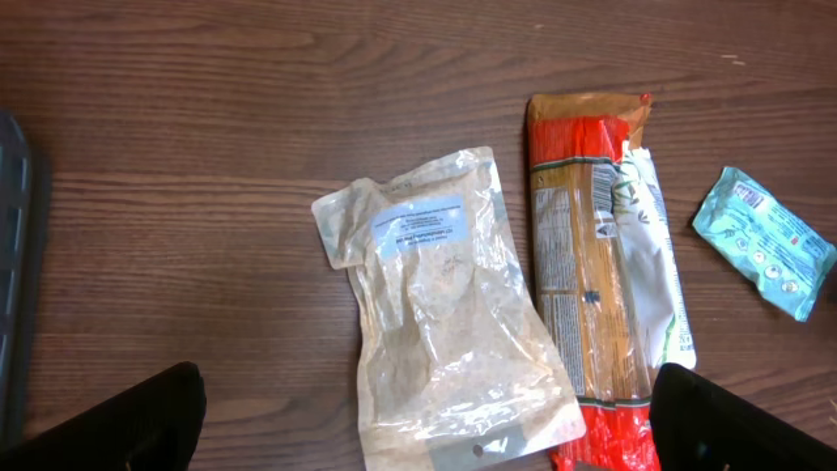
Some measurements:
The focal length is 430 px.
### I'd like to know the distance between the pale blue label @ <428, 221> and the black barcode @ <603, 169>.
135 millimeters

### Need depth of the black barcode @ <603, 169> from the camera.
313 millimeters

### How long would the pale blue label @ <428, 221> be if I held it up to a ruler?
73 millimeters

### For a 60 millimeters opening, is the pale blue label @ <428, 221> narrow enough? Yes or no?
yes

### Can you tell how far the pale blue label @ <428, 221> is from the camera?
312 millimeters

